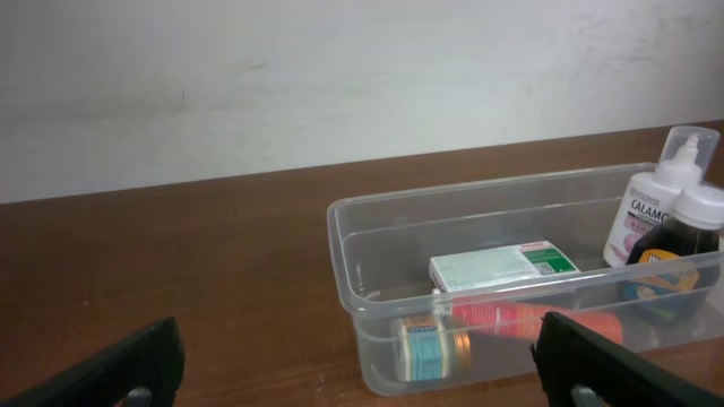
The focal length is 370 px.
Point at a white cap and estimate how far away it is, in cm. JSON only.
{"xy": [699, 202], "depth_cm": 25.4}
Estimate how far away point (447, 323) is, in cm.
23.2
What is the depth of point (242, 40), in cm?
51.6
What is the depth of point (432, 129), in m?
0.63
